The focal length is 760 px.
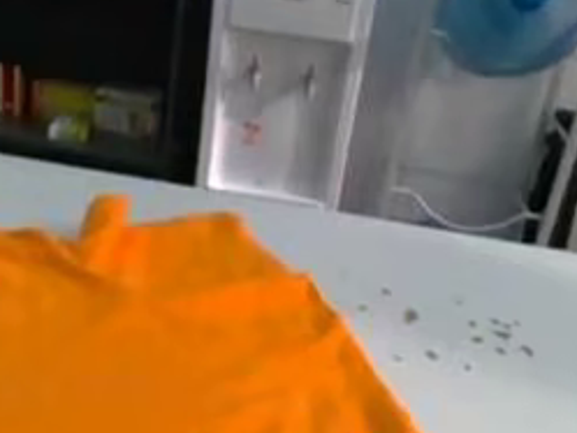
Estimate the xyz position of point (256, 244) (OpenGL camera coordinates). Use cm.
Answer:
(-2.3, -2.0, -52.2)

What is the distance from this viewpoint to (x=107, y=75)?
1879mm

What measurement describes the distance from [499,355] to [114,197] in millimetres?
261

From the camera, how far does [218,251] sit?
0.504m

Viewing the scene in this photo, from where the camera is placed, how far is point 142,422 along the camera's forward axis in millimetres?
335

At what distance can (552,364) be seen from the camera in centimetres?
43.9

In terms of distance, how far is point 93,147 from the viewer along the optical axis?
5.576 feet

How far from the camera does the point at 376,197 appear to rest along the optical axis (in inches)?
74.43

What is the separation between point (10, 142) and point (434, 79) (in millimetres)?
997

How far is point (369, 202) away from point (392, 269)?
4.534 ft

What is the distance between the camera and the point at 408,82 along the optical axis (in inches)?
72.84

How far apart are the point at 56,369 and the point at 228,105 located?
1.216m

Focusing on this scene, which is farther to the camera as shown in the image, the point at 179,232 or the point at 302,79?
the point at 302,79

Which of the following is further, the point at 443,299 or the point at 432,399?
the point at 443,299

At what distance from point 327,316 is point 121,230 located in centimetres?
14.7

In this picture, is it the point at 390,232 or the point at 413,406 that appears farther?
the point at 390,232

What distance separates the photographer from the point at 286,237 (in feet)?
1.792

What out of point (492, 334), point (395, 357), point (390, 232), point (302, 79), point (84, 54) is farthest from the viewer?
point (84, 54)

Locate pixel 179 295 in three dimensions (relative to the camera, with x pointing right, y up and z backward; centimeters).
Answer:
(-6.4, -4.6, -44.0)

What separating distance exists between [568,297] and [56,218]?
354 millimetres

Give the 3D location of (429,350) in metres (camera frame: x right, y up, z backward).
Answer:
(0.079, -0.076, -0.431)

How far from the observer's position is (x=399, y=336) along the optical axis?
44.3cm

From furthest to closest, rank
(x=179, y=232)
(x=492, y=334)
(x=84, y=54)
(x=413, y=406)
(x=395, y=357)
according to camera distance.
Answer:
(x=84, y=54)
(x=179, y=232)
(x=492, y=334)
(x=395, y=357)
(x=413, y=406)
